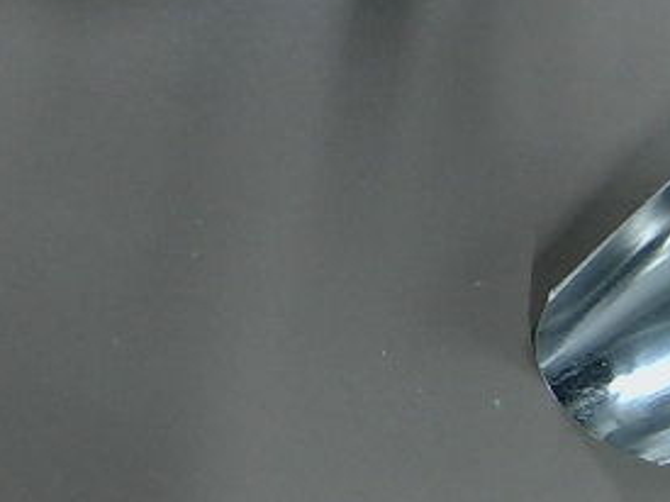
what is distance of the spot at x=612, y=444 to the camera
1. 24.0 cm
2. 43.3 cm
2. 43.3 cm
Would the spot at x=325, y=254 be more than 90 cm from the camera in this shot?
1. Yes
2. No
2. No
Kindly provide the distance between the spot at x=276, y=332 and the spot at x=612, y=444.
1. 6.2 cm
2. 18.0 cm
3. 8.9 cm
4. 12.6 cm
4. 12.6 cm
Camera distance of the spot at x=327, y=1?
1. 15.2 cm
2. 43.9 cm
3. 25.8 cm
2. 43.9 cm
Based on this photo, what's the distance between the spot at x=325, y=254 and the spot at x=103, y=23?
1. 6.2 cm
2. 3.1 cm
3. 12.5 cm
3. 12.5 cm
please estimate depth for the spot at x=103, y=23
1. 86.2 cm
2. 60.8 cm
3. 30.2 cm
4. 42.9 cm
4. 42.9 cm
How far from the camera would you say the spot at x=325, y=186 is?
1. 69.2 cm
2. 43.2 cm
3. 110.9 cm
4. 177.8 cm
2. 43.2 cm
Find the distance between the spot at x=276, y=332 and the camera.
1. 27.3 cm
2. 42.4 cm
2. 42.4 cm
